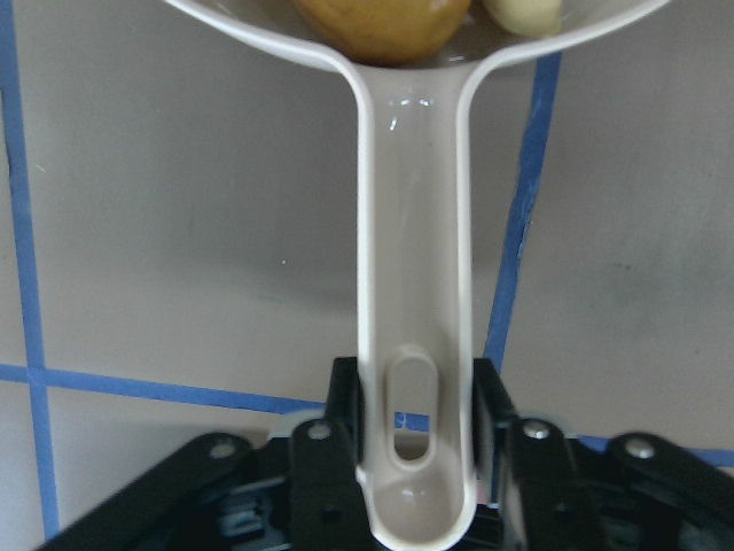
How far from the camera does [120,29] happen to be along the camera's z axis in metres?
0.236

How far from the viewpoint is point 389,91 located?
157 mm

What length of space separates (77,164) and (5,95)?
45 mm

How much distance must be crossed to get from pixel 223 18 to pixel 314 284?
0.123 meters

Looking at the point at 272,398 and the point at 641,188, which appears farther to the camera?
the point at 272,398

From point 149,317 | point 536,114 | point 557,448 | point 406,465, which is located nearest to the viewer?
point 557,448

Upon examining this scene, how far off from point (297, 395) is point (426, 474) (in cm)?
12.5

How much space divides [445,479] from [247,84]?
185 millimetres

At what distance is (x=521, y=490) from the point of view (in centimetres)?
8.9

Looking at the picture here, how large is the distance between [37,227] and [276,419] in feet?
0.489

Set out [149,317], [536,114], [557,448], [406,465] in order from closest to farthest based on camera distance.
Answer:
[557,448], [406,465], [536,114], [149,317]

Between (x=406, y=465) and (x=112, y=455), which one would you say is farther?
(x=112, y=455)

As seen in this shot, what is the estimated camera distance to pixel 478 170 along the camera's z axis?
240 mm

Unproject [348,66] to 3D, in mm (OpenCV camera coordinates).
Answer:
(-7, -60, 154)

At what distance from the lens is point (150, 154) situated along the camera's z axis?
24.6 cm

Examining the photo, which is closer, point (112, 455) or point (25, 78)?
point (25, 78)

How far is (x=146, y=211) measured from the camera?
251mm

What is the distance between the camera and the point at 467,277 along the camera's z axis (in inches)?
5.95

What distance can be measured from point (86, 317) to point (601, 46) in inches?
10.65

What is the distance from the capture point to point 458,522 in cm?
14.0

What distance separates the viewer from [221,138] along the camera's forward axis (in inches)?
9.56

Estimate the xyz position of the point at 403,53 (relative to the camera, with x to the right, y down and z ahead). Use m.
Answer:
(0.011, -0.078, 0.187)

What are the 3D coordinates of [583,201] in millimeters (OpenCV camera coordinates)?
(95, -33, 239)
